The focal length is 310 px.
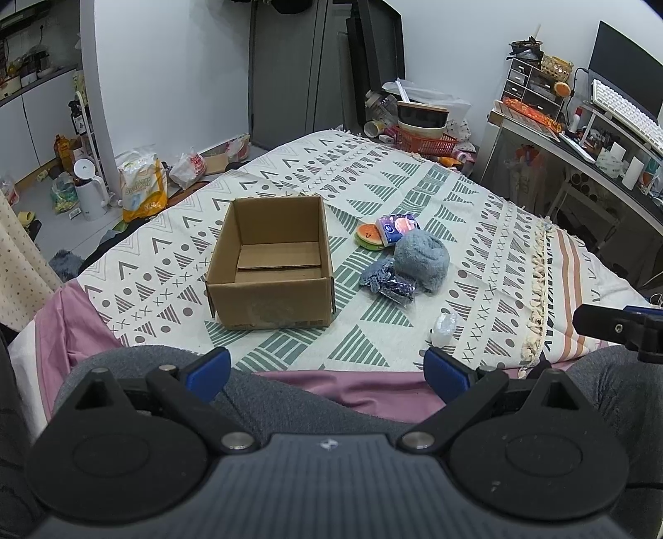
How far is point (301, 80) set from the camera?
4.385 ft

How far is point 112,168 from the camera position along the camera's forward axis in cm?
111.3

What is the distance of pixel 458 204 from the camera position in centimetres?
63.4

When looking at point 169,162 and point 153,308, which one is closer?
point 153,308

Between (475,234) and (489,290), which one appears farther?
(475,234)

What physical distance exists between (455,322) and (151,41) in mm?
1512

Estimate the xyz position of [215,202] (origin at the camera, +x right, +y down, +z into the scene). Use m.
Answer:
(-0.232, -0.154, 0.597)

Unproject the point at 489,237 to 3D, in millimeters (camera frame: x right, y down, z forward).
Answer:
(343, -83, 587)

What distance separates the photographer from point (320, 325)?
1.323 ft

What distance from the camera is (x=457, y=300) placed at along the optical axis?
0.46 metres

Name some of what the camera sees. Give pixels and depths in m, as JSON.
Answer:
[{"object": "purple packet", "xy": [398, 226], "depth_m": 0.503}, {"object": "dark glittery pouch", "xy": [392, 284], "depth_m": 0.427}, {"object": "white kettle", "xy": [89, 189], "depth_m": 1.061}, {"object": "open cardboard box", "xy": [272, 265], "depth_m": 0.486}, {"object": "patterned bedspread", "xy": [477, 232], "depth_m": 0.588}, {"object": "watermelon-slice toy", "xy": [369, 235], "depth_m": 0.513}]

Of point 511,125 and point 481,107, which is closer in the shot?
point 511,125

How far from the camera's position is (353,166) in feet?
2.40

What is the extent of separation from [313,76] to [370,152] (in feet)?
2.73

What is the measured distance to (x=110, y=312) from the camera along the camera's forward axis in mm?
390

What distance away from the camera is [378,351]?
383mm

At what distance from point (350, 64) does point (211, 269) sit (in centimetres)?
87.2

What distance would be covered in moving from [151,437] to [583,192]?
4.009 feet
